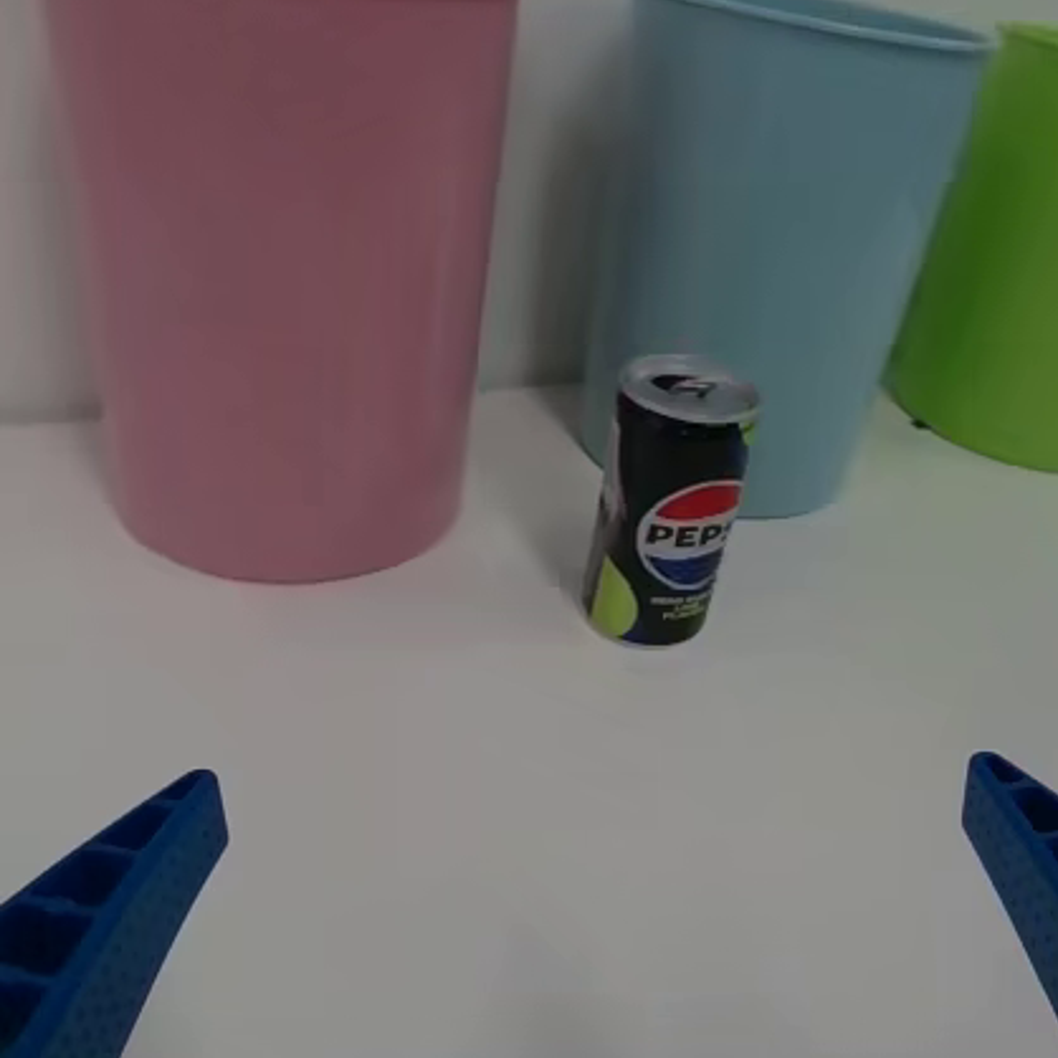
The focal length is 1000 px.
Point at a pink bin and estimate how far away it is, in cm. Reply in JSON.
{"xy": [289, 193], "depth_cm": 31.2}
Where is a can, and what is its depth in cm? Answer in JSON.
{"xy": [677, 459], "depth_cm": 34.6}
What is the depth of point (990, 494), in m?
0.55
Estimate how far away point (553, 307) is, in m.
0.57
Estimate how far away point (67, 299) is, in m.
0.45
